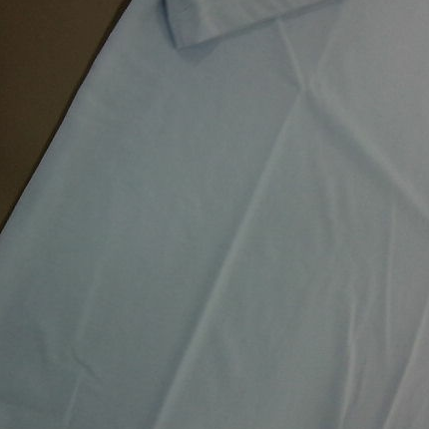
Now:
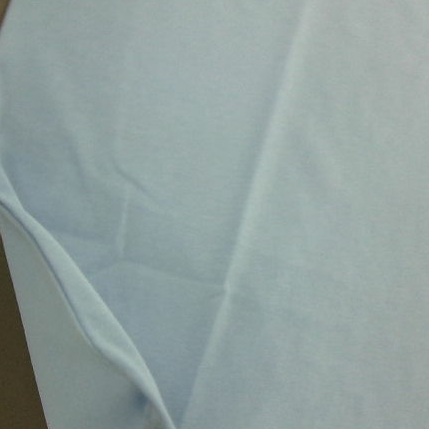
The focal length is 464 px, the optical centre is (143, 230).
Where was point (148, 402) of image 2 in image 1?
out of view
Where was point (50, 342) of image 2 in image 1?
out of view
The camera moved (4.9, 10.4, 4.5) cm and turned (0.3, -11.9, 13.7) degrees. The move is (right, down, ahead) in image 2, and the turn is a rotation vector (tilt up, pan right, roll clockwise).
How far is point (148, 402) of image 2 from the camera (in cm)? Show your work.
Same point in image 1: out of view, so can't triangulate
Depth ≈ 21.2 cm
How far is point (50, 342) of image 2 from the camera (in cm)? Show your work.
Same point in image 1: out of view, so can't triangulate
Depth ≈ 21.1 cm
